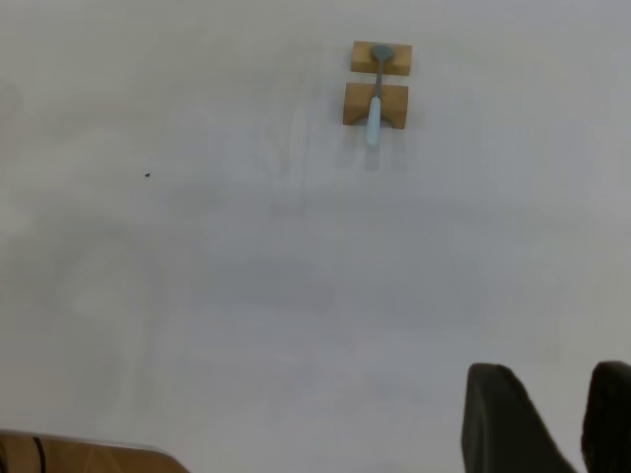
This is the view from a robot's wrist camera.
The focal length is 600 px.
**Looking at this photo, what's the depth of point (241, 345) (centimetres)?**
47.7 centimetres

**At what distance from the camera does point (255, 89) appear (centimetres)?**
60.4 centimetres

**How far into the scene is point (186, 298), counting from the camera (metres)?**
0.497 metres

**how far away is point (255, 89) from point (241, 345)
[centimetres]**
26.8 centimetres

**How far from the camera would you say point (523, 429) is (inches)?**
3.7 inches

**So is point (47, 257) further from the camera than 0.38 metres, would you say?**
yep

